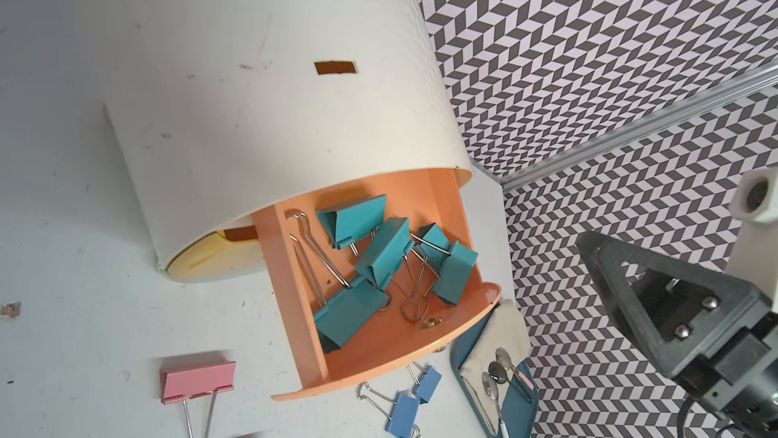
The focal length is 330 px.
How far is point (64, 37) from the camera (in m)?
0.284
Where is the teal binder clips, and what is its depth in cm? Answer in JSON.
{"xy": [382, 249], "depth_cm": 25.0}
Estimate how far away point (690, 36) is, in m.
0.597
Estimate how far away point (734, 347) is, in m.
0.187
